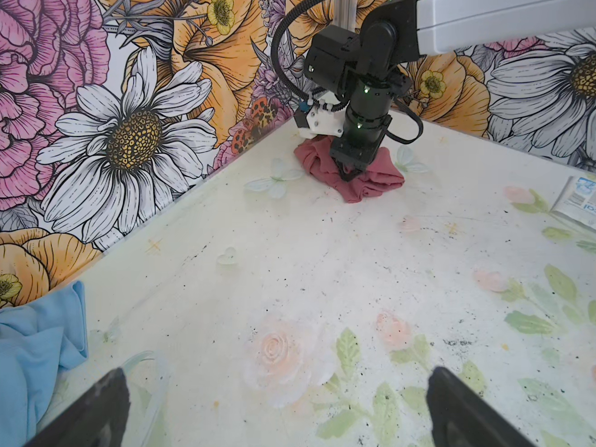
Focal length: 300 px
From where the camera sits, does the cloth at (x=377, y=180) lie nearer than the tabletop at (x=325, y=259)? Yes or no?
no
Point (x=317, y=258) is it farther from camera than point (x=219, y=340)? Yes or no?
yes
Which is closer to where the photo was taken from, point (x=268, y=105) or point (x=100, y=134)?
Point (x=100, y=134), it seems.
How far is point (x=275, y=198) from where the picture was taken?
The camera is 567 millimetres from point (x=275, y=198).
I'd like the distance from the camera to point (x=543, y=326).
The depth is 397 millimetres.
